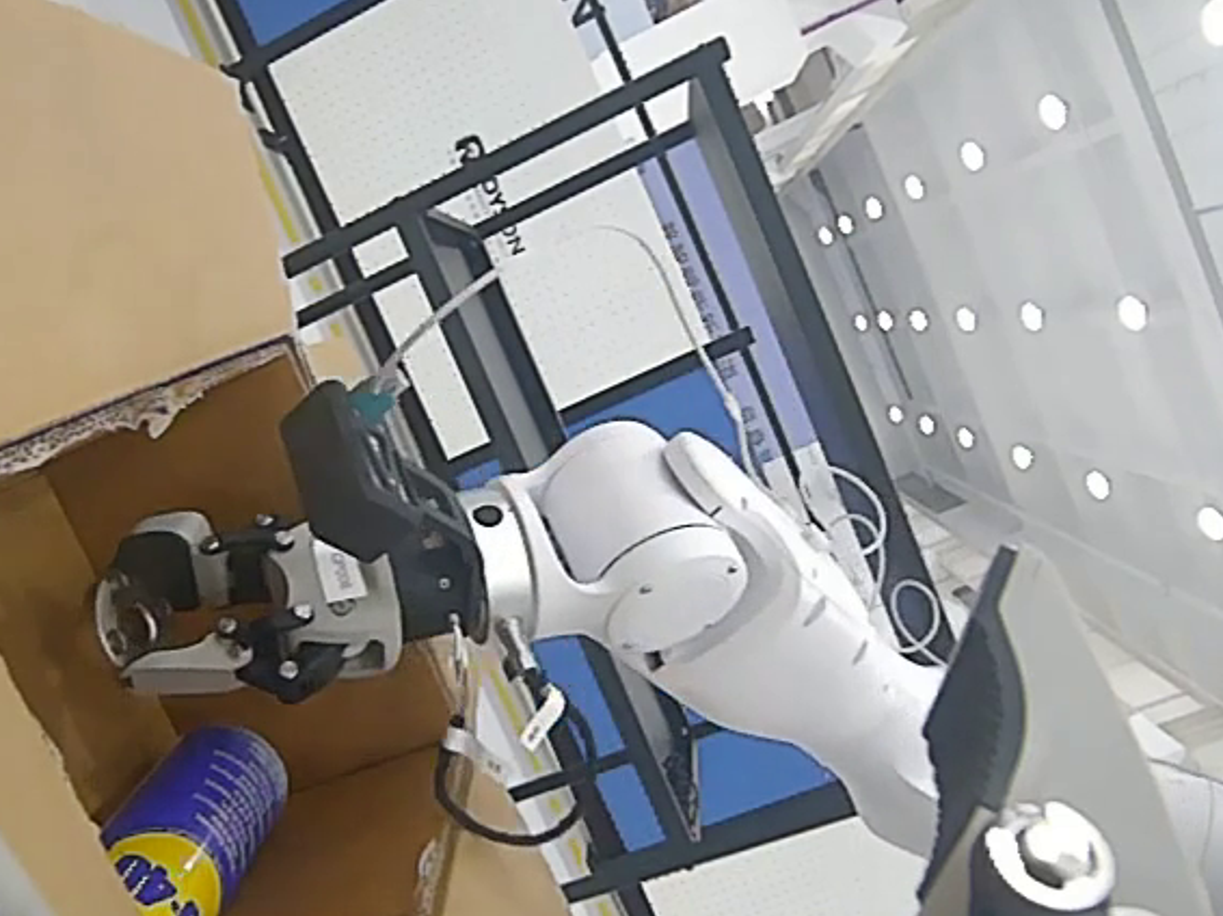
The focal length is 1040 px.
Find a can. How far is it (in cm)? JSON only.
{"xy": [199, 817], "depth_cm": 44.4}
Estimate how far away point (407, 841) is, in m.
0.471
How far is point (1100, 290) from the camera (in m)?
5.552
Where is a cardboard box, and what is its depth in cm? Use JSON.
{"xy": [27, 191], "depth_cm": 27.3}
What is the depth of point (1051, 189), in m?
5.553
